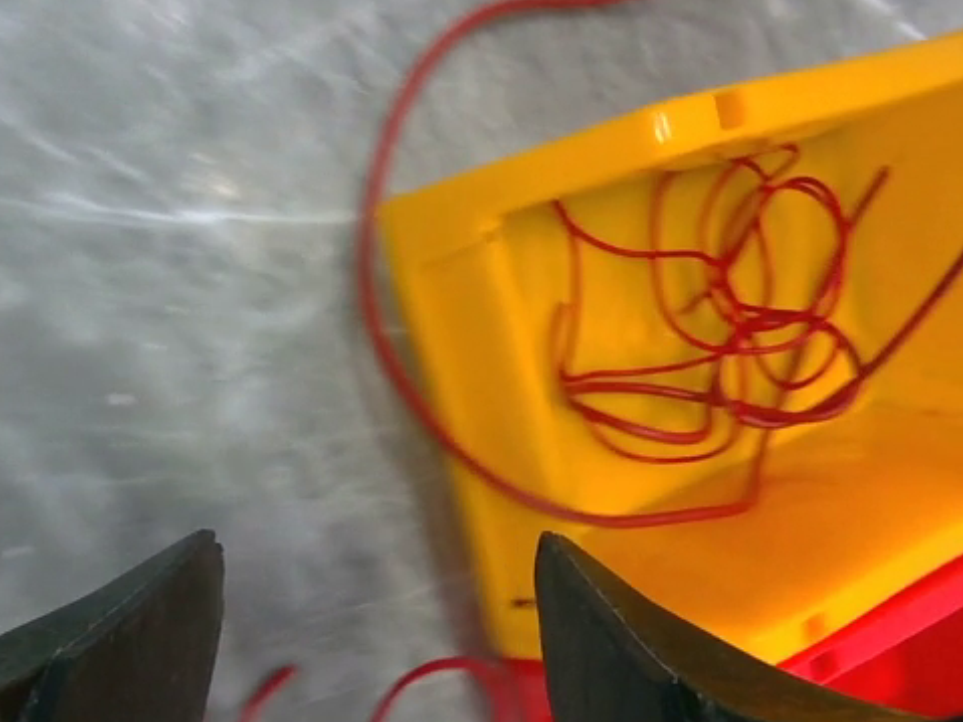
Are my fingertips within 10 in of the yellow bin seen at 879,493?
yes
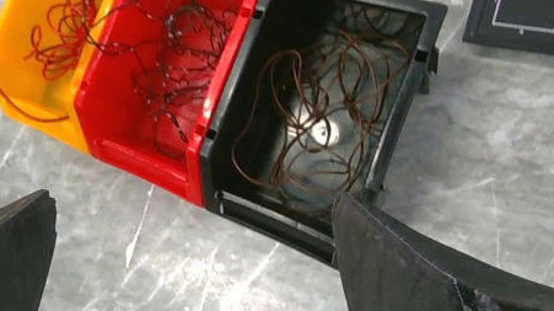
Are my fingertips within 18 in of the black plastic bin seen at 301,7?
yes
